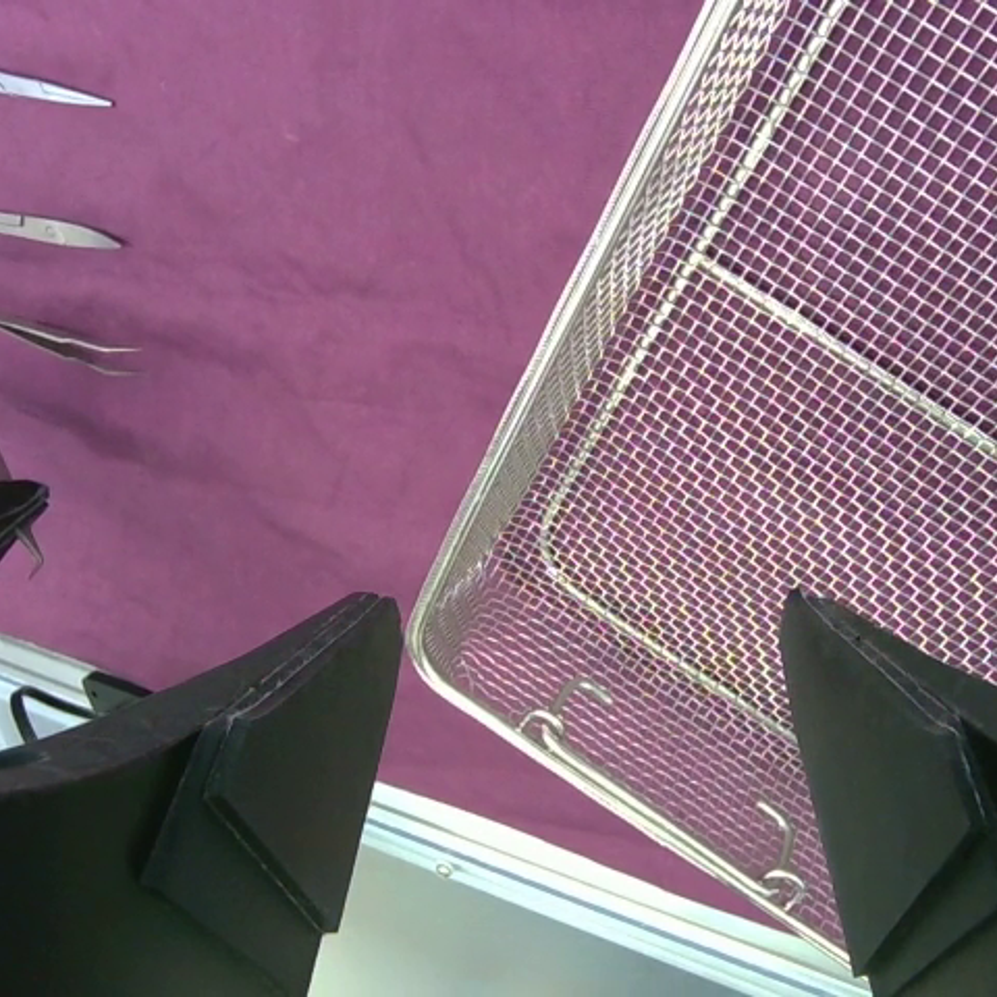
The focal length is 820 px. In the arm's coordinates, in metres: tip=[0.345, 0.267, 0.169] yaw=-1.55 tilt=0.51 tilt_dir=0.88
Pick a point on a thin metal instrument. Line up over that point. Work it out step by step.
Thin metal instrument: pixel (61, 343)
Going straight down, the gripper lands at: (762, 325)
Error right in the picture ≈ -0.351 m
Error up in the picture ≈ -0.056 m
Picture right, in the arm's axes = (cos(yaw), sin(yaw)) = (cos(-1.55), sin(-1.55)) = (0.021, -1.000)
Picture up, in the arm's axes = (-sin(yaw), cos(yaw)) = (1.000, 0.021)
Move = error right × picture right + error up × picture up = -0.351 × (0.021, -1.000) + (-0.056) × (1.000, 0.021) = (-0.063, 0.350) m
New position = tip + move = (0.345, 0.267) + (-0.063, 0.350) = (0.282, 0.617) m
Length of the move = √((-0.063)² + 0.350²) = 0.356 m
Lined up before the move (within 0.02 m)? 0.356 ≥ 0.02, so no
